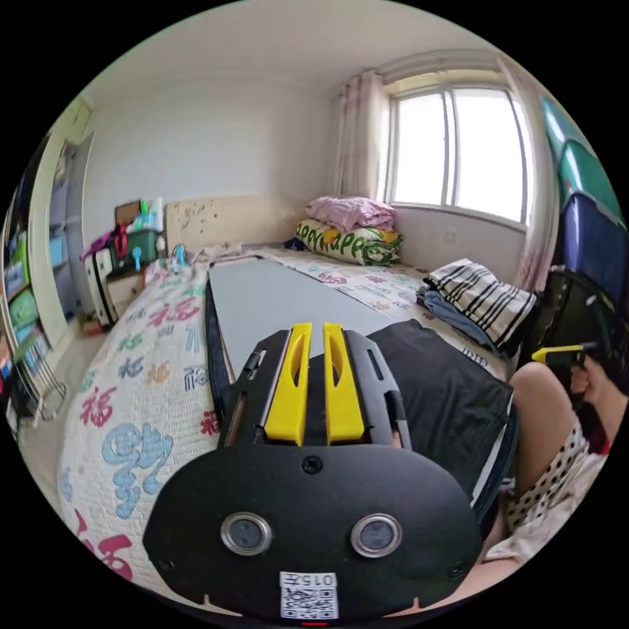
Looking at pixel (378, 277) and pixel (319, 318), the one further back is pixel (378, 277).
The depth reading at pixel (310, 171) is 236.8 cm.
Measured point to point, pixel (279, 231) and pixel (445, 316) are 251.5 cm apart.
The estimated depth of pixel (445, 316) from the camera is 72.8 cm.
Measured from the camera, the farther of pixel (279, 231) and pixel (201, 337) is pixel (279, 231).
